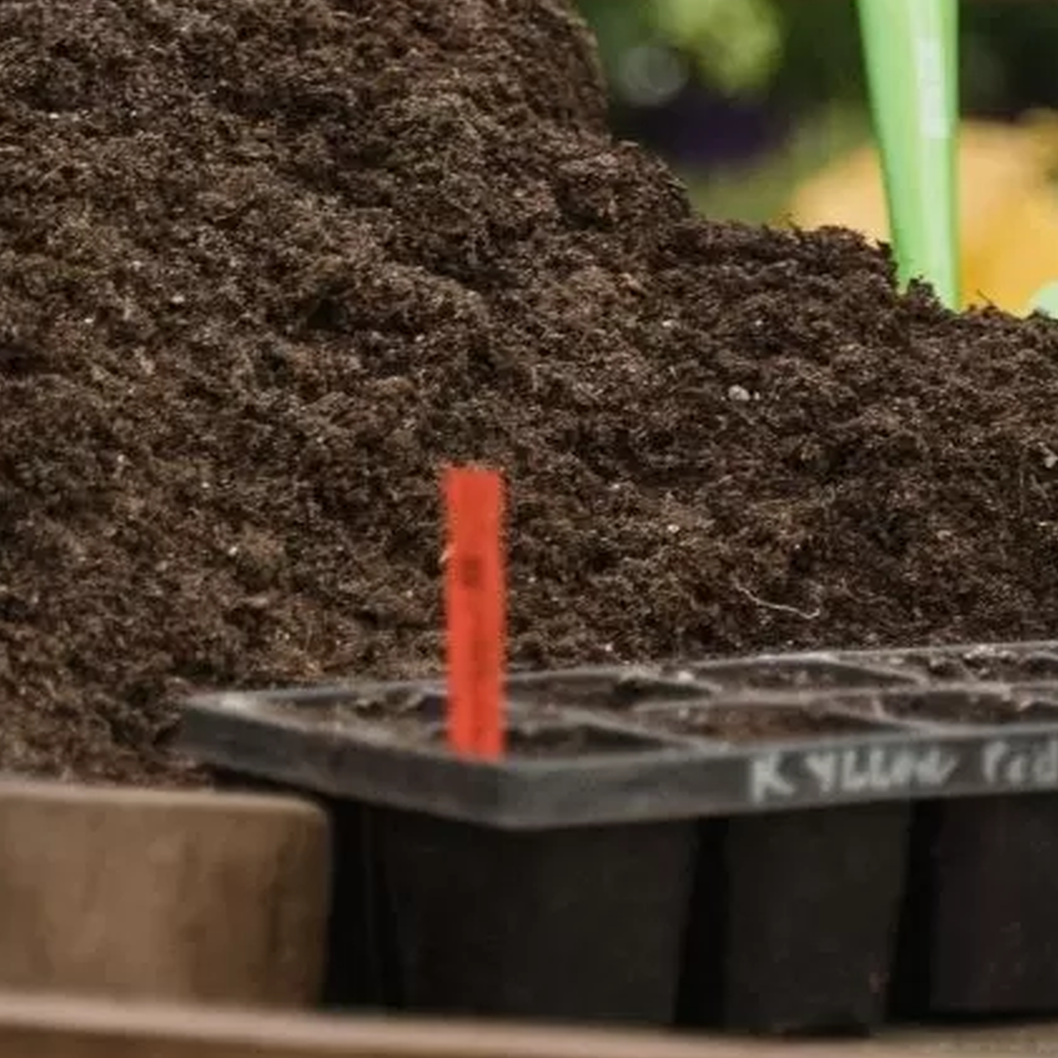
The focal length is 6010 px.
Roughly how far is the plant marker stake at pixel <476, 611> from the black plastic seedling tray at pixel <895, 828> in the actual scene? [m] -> 0.11 m
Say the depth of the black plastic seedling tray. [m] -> 1.35 m
